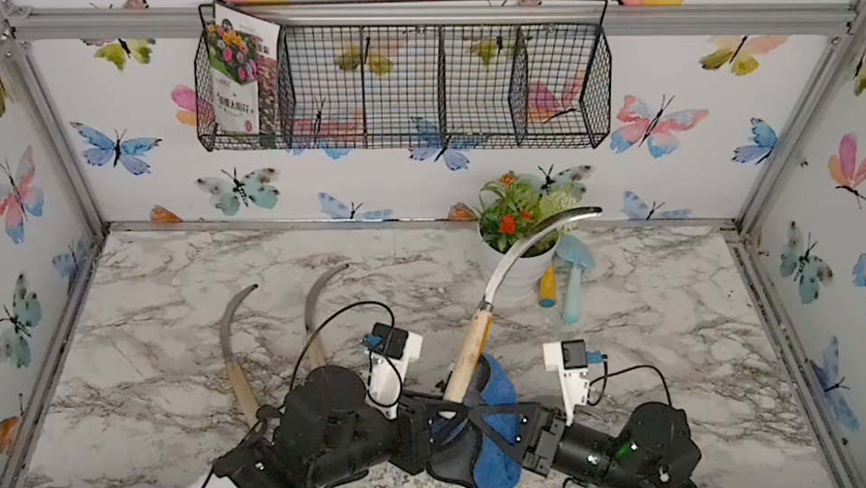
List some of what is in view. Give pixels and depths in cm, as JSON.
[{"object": "seed packet in basket", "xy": [241, 48], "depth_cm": 89.2}]
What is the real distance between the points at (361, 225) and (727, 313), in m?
0.639
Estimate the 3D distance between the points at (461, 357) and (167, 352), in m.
0.518
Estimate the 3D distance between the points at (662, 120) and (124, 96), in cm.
85.3
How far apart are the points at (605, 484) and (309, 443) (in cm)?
32.5
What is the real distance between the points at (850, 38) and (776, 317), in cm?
44.6
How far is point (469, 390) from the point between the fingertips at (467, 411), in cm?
2.6
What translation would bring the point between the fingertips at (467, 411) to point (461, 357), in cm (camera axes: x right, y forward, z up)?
-0.6, 0.1, 6.0
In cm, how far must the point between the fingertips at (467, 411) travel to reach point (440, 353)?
7.1
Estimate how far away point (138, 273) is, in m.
1.167
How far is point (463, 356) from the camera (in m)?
0.766
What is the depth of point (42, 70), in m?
1.026
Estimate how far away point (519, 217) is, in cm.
102.3
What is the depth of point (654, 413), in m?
0.665
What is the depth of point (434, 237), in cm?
121.6
